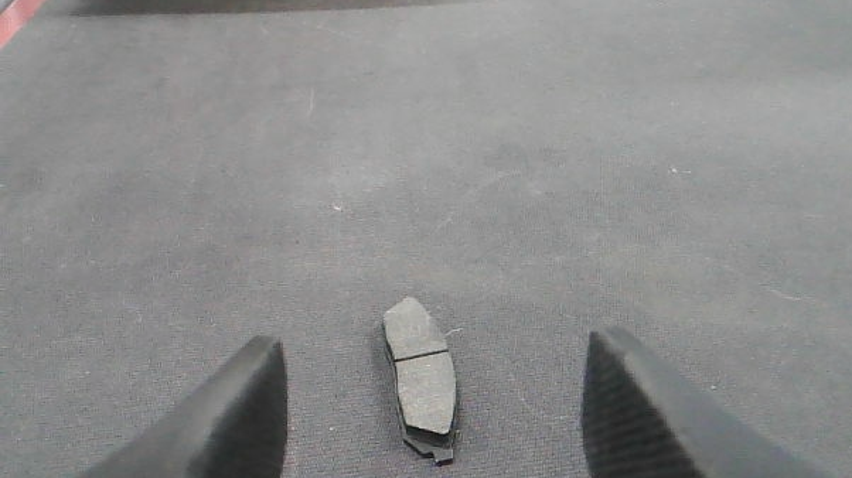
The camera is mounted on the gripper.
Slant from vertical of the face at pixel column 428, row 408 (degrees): 89
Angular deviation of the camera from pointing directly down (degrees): 51
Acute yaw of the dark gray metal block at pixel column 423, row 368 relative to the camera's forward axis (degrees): 9
